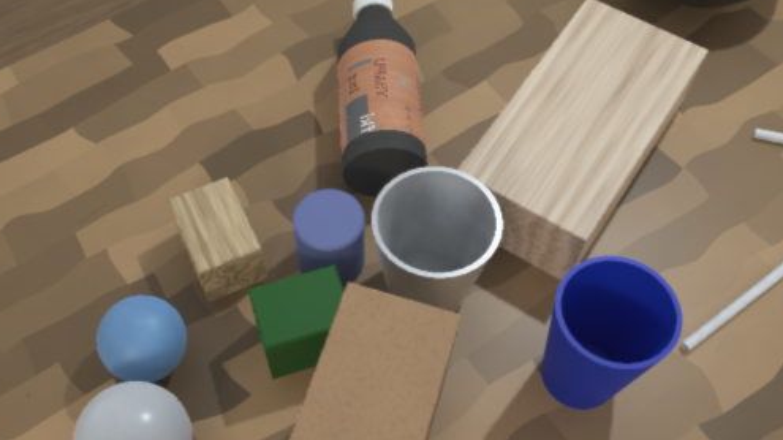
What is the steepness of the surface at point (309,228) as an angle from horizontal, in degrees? 1
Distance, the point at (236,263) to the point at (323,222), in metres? 0.062
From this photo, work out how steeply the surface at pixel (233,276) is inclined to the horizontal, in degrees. 90
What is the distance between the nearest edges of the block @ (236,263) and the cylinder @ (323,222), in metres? 0.022
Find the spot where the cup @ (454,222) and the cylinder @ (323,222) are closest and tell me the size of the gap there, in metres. 0.010
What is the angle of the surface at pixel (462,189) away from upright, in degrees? 8
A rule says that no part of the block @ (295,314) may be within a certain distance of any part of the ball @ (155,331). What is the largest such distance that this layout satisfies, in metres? 0.043
